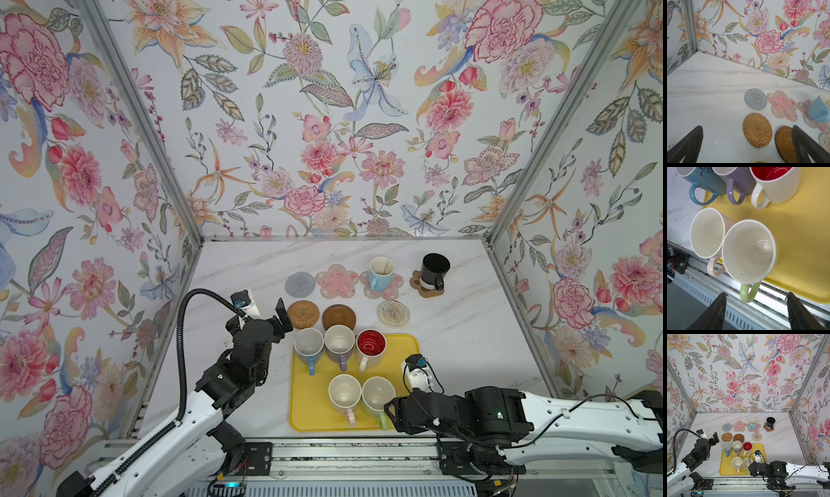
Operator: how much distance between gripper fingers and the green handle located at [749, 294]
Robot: Approx. 5.8 centimetres.
